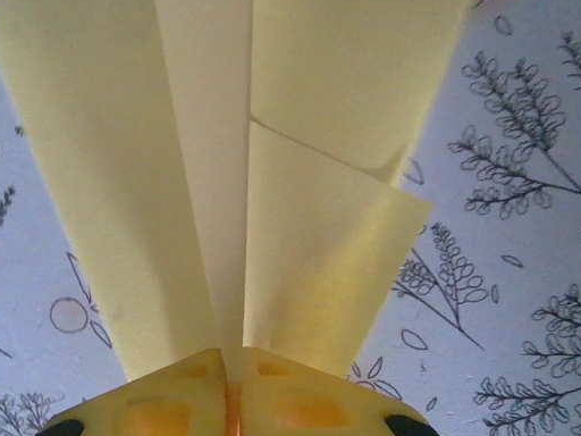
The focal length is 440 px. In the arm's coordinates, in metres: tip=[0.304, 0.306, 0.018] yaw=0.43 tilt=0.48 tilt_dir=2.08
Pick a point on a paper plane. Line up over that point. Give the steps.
Paper plane: at (202, 134)
Going straight down, the gripper lands at: (232, 365)
Error right in the picture ≈ -0.005 m
Error up in the picture ≈ 0.051 m
Picture right, in the arm's axes = (cos(yaw), sin(yaw)) = (cos(0.43), sin(0.43)) = (0.909, 0.417)
Picture up, in the arm's axes = (-sin(yaw), cos(yaw)) = (-0.417, 0.909)
Move = error right * picture right + error up * picture up = -0.005 * (0.909, 0.417) + 0.051 * (-0.417, 0.909) = (-0.026, 0.044) m
New position = tip + move = (0.304, 0.306) + (-0.026, 0.044) = (0.278, 0.350) m
Distance to move = sqrt((-0.026)^2 + 0.044^2) = 0.051 m
Lined up before moving (within 0.02 m)? 0.051 >= 0.02, so no
